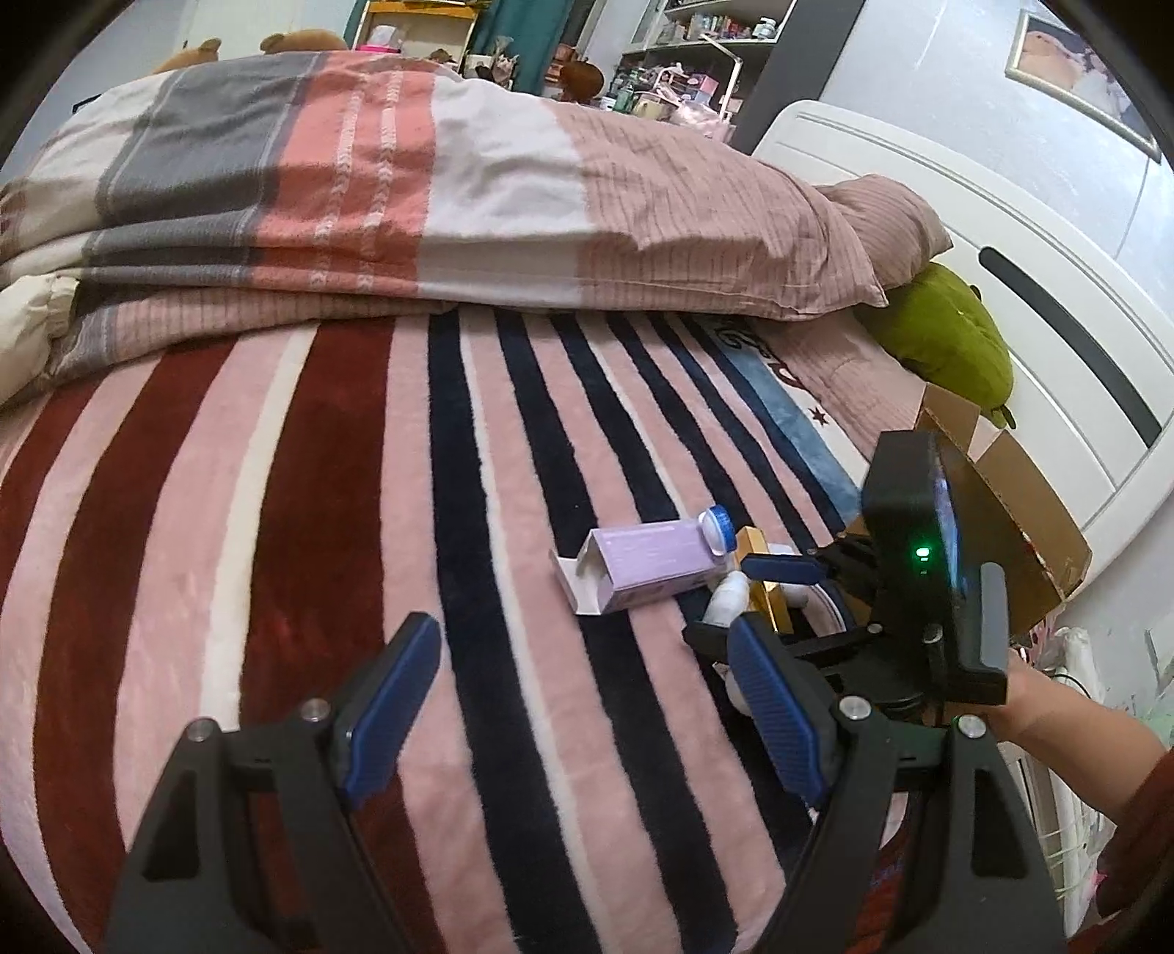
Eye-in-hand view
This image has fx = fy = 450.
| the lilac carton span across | 2 in. |
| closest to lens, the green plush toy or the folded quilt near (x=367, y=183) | The folded quilt. |
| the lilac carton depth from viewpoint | 10 in. |
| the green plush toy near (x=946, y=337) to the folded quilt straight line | 32 in. |
